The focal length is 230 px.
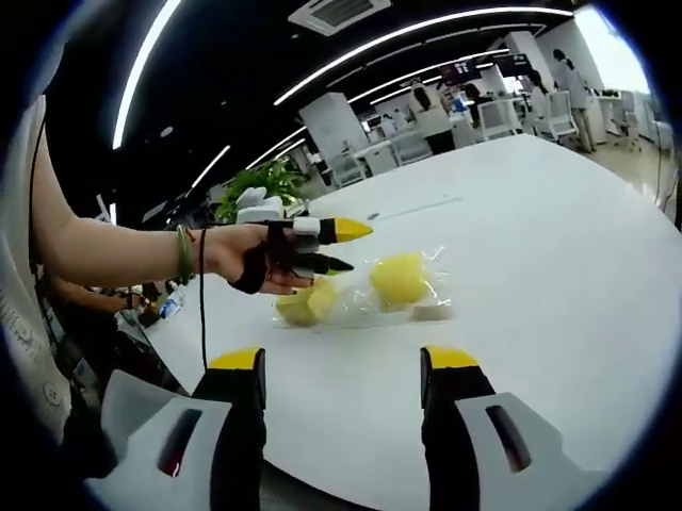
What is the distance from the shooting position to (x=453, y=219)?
1.342ft

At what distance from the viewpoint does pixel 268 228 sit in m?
0.28

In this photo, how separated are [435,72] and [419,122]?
153.01 inches

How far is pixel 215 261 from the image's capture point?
238 millimetres

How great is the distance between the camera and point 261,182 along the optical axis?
2.617 feet

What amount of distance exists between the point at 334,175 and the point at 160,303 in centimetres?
326.5

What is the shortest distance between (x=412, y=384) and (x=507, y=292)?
0.502 feet

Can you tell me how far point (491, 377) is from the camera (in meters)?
0.15

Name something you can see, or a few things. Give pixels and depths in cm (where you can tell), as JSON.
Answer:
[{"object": "table", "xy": [554, 245]}, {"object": "green bracelet", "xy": [182, 253]}, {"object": "plant", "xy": [261, 181], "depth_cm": 79.7}]

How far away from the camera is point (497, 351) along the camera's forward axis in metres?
0.16

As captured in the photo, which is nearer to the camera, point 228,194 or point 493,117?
point 228,194

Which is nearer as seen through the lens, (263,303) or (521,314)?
(521,314)

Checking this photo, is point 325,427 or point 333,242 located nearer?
point 325,427

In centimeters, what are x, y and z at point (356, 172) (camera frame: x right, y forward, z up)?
(21.8, 335.9, 123.5)

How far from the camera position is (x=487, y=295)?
8.90 inches

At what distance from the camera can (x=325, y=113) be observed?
4.55m

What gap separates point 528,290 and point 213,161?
19.894ft

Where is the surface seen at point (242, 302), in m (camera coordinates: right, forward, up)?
(-0.273, 0.560, -0.139)
